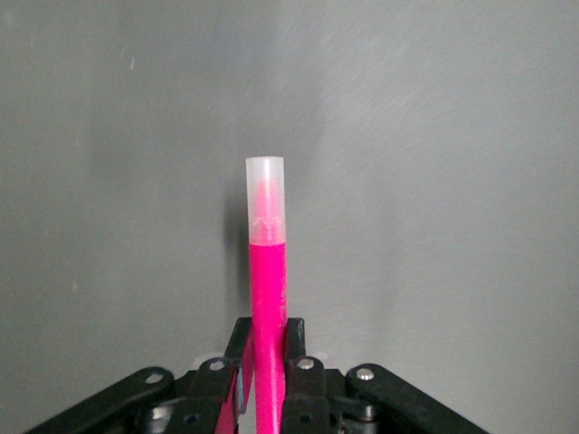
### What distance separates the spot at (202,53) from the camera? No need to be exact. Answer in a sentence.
From where the picture was taken, the spot at (202,53) is about 21 centimetres away.

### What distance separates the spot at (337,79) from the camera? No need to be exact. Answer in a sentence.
From where the picture was taken, the spot at (337,79) is about 22 centimetres away.

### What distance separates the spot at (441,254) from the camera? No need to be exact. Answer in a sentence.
From where the picture was taken, the spot at (441,254) is about 23 centimetres away.

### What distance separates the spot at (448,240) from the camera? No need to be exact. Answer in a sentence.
From where the picture was taken, the spot at (448,240) is about 23 centimetres away.

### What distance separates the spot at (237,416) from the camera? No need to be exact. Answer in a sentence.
From where the picture was taken, the spot at (237,416) is about 12 centimetres away.

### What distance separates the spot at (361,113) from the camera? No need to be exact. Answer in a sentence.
From where the picture was taken, the spot at (361,113) is about 22 centimetres away.

